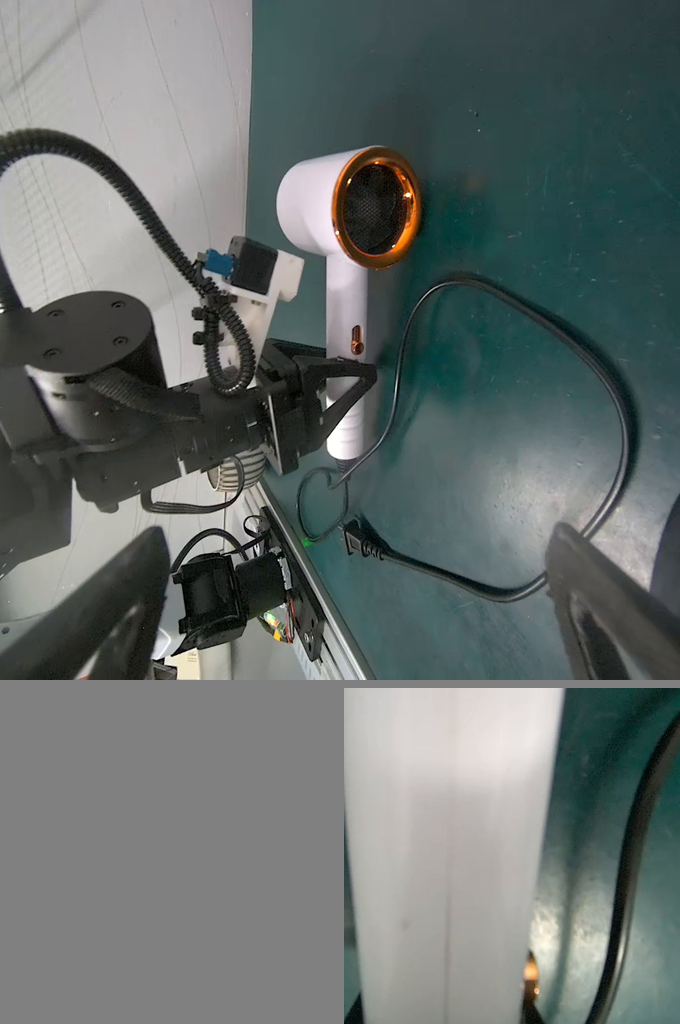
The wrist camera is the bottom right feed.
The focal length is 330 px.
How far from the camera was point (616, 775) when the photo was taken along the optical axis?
0.103 meters

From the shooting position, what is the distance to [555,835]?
0.348 ft

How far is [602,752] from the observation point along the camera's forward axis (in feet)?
0.327

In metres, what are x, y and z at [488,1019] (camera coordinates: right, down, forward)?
(-0.005, 0.028, 0.067)

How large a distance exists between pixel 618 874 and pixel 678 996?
51 millimetres

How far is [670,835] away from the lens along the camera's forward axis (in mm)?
113

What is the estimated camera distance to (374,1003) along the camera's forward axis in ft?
0.208

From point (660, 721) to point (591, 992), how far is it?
85 millimetres

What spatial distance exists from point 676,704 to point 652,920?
0.062 m

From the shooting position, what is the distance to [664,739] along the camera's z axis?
101 millimetres

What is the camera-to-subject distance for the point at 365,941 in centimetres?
6.0

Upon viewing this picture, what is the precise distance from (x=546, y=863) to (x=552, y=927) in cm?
2.1

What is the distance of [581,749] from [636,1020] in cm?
9.3

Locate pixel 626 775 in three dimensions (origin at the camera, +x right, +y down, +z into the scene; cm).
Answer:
(3.2, -2.3, 10.4)

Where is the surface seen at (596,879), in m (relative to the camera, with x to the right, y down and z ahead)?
(0.025, 0.006, 0.114)

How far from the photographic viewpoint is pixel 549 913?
4.52 inches

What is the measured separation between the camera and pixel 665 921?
12.4cm
